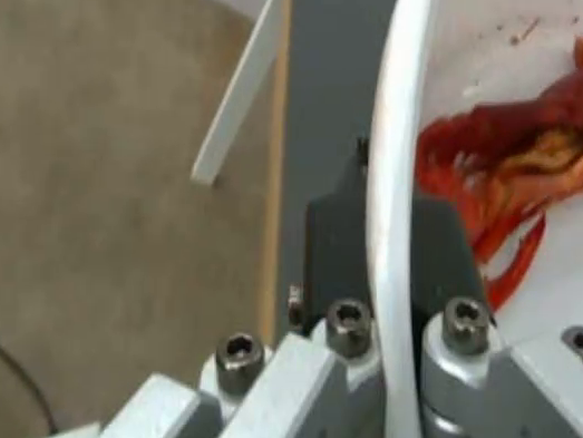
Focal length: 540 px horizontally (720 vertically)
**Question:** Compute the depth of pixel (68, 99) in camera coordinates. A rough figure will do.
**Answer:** Approx. 1.28 meters

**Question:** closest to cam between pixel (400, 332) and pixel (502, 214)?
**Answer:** Pixel (400, 332)

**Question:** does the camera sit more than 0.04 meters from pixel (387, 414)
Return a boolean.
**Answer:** True

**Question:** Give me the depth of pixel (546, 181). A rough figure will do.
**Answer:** Approx. 0.19 meters

